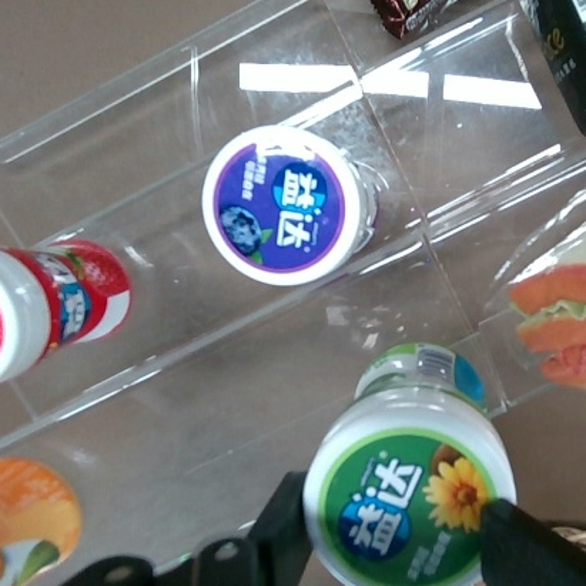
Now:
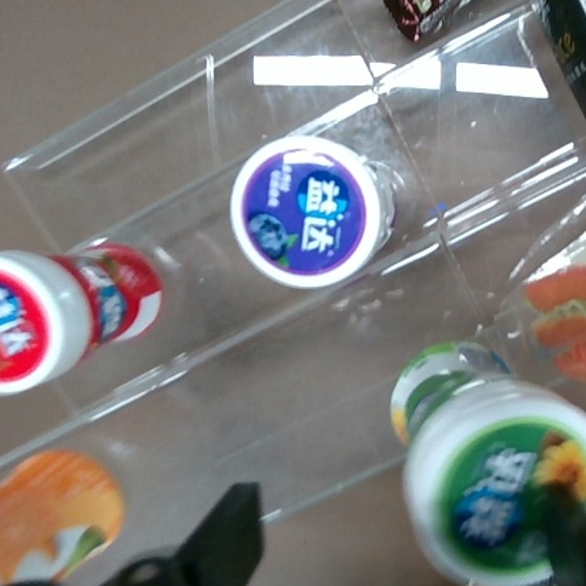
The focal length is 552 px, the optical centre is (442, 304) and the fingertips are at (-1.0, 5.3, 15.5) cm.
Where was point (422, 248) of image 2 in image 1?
[404, 247]
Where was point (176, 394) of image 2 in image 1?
[142, 397]
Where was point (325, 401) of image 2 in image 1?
[301, 407]
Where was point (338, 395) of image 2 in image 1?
[315, 401]
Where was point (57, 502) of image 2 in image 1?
[6, 514]
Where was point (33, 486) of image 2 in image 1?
out of view
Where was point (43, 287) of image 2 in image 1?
out of view
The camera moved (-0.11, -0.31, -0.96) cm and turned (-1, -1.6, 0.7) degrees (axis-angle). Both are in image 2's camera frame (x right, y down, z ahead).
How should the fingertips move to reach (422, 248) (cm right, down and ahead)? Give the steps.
Match in image 1: (404, 247)
Lens distortion: small
Corrected for the turn = (404, 247) rotated by (1, 1.6, -0.7) degrees = (419, 238)
Disparity in y = 238 - 248 = -10 px
Pixels from centre = 238 - 304 = -66 px
Depth = (focal length * move down - pixels from centre * move ahead) / disparity = (552 * (-0.31) - (-66) * (-0.96)) / (-10) = (-171.12 - 63.36) / (-10) = -234.48 / (-10) = 23.4 cm
Right of the camera = (x - centre x) * depth / focal length = (422 - 442) * 23.4 / 552 = -0.8 cm
Down from the camera = (y - centre y) * depth / focal length = (248 - 304) * 23.4 / 552 = -2.4 cm
From the fingertips = (right, down, depth) - fingertips = (-0.8, -2.4, 23.4) - (-1.0, 5.3, 15.5) = (0.2, -7.7, 7.9) cm
Between the fingers? no
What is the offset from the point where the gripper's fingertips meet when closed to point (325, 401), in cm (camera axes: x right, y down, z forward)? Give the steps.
Match in image 1: (301, 407)
Lens distortion: small
Corrected for the turn = (301, 407) rotated by (1, 1.6, -0.7) degrees = (319, 398)
Disparity in x = 319 - 325 = -6 px, too small to triangulate
Depth by eye ~ 23.6 cm
Right of the camera = (x - centre x) * depth / focal length = (325 - 442) * 23.6 / 552 = -5.0 cm
Down from the camera = (y - centre y) * depth / focal length = (401 - 304) * 23.6 / 552 = 4.1 cm
From the fingertips = (right, down, depth) - fingertips = (-5.0, 4.1, 23.6) - (-1.0, 5.3, 15.5) = (-4.0, -1.2, 8.1) cm
Between the fingers? no
